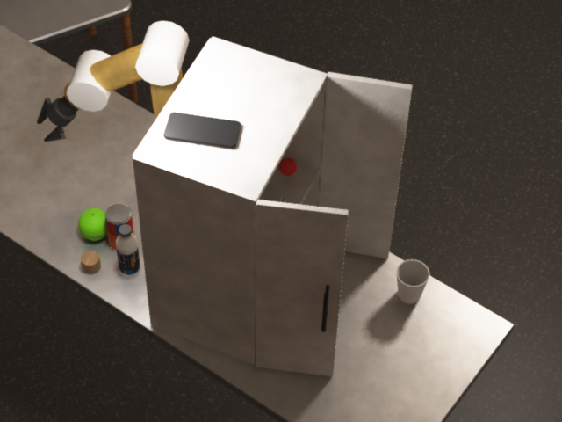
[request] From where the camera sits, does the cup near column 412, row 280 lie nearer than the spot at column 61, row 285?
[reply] yes
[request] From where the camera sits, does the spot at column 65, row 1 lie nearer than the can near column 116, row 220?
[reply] no
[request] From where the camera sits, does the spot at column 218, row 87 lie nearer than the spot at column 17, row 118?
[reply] yes
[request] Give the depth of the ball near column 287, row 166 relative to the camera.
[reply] I'd say 3.11 m.
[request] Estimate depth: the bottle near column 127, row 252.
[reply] It's 3.26 m away.
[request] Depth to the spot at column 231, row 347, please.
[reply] Its depth is about 3.19 m.
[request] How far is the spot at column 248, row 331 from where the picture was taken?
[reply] 3.10 m from the camera.
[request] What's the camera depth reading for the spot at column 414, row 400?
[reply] 3.15 m, roughly.
